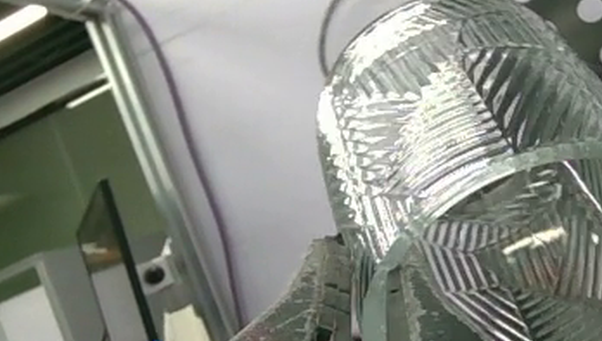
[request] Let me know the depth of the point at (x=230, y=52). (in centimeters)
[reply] Depth: 89.4 cm.
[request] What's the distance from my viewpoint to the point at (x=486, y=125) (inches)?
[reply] The depth is 5.3 in.
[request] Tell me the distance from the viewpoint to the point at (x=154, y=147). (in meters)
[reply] Depth: 0.897 m.
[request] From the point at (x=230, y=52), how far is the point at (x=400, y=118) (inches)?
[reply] approx 30.1 in
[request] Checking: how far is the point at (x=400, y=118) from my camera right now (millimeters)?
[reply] I'd estimate 147 mm.
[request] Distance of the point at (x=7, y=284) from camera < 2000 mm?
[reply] No
